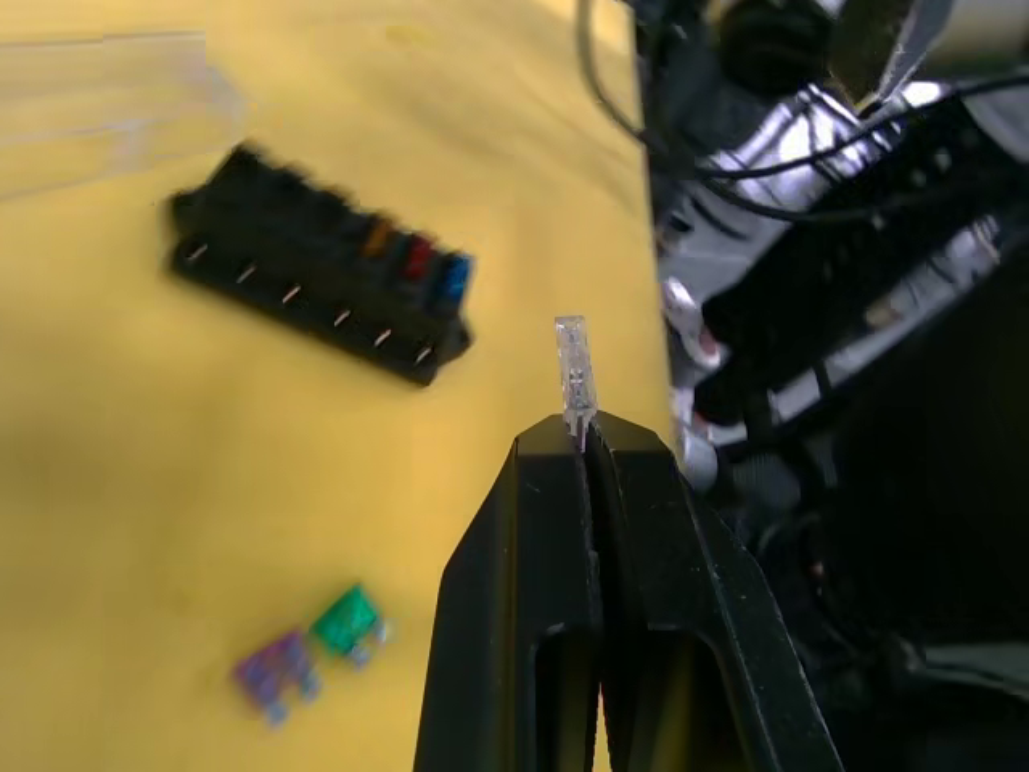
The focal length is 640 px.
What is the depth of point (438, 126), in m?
0.316
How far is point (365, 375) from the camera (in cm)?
21.6
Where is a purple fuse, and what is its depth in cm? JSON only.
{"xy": [272, 676], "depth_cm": 15.2}
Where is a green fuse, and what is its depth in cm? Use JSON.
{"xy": [343, 624], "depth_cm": 16.1}
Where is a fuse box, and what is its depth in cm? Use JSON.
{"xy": [319, 282], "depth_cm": 19.8}
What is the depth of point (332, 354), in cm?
21.4
